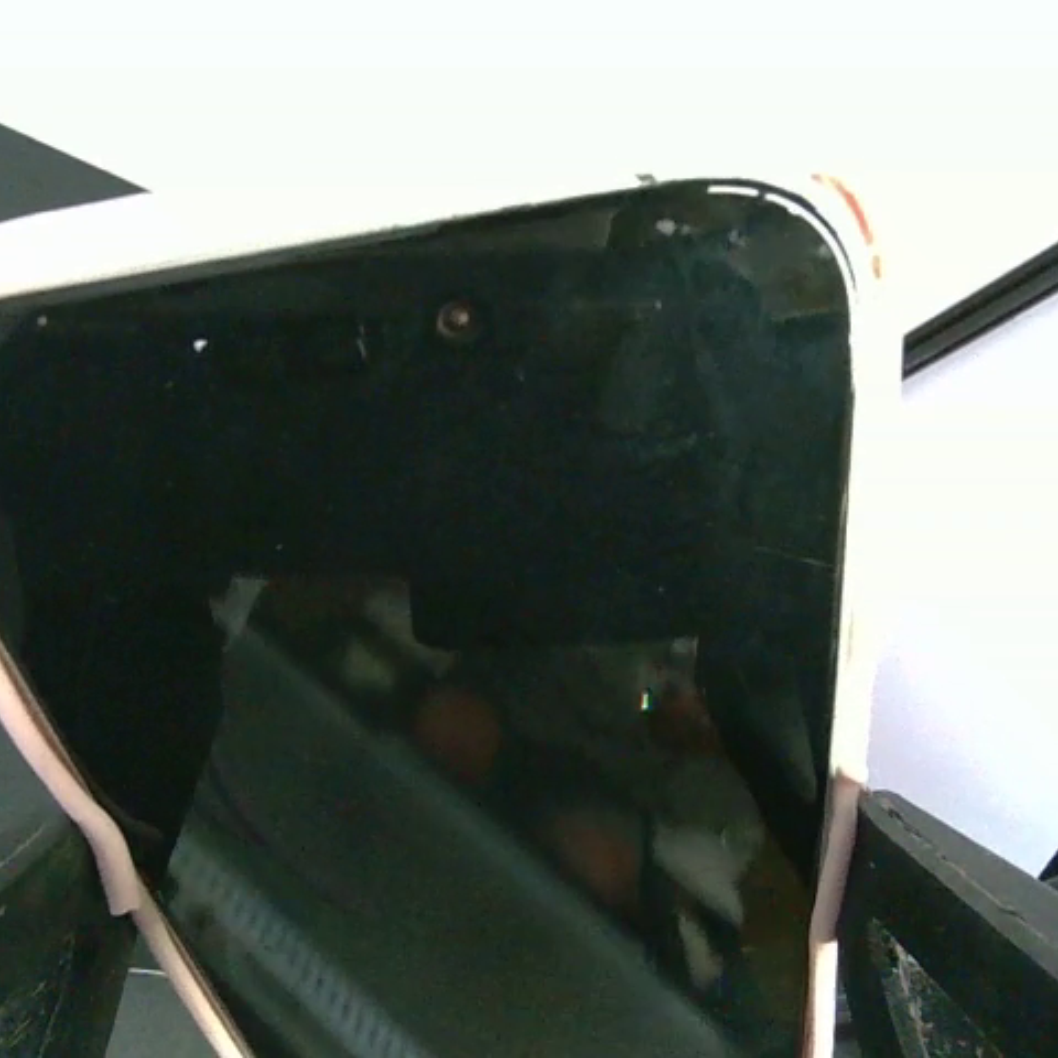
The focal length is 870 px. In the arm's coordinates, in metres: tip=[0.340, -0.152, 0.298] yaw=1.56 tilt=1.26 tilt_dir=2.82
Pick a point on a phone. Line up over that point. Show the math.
Phone: at (430, 662)
Where the gripper would land: (483, 834)
Error right in the picture: about -0.020 m
Error up in the picture: about 0.007 m
Picture right, in the arm's axes = (cos(yaw), sin(yaw)) = (cos(1.56), sin(1.56)) = (0.011, 1.000)
Picture up, in the arm's axes = (-sin(yaw), cos(yaw)) = (-1.000, 0.011)
Move = error right * picture right + error up * picture up = -0.020 * (0.011, 1.000) + 0.007 * (-1.000, 0.011) = (-0.007, -0.020) m
Goal = tip + move = (0.340, -0.152) + (-0.007, -0.020) = (0.333, -0.172) m
Distance to move = sqrt((-0.007)^2 + (-0.020)^2) = 0.021 m
Lined up already (within 0.02 m)? 0.021 >= 0.02, so no
